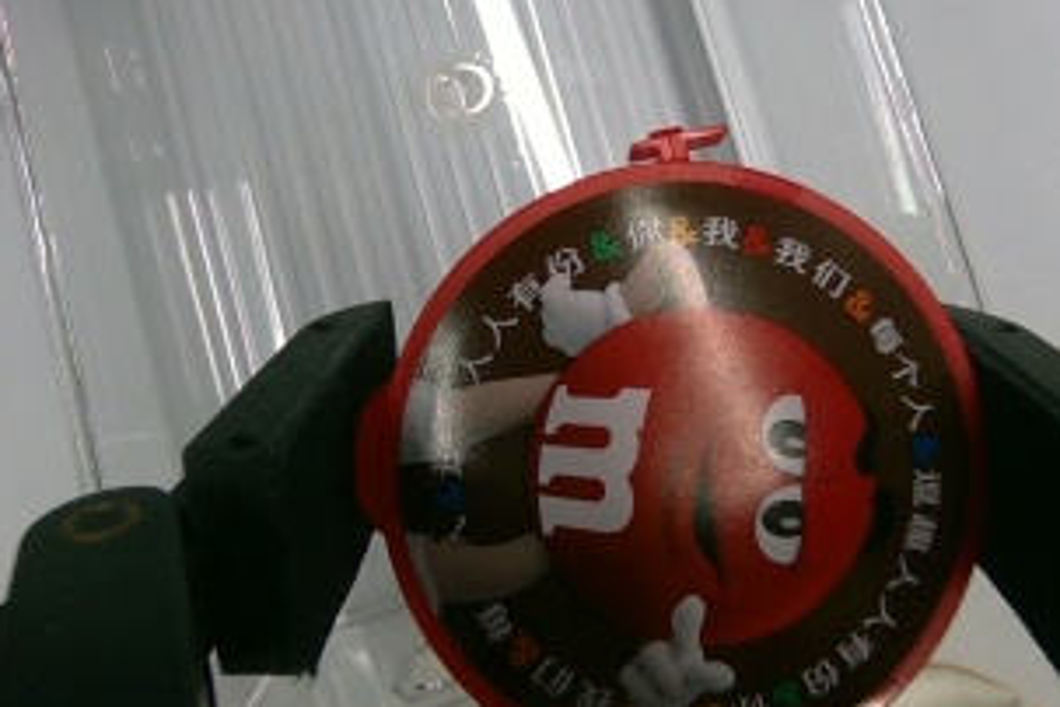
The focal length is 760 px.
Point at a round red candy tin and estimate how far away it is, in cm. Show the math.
Location: (676, 470)
Opposite edges: (379, 425), (977, 425)
Size in pixels = 977 - 379 = 598 px
Physical size: about 5.6 cm
Distance from the camera = focal length * physical size / size in pixels = 760 * 5.6 / 598 = 7.1 cm
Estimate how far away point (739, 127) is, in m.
0.22
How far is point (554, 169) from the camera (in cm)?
21.0
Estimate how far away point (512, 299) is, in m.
0.07
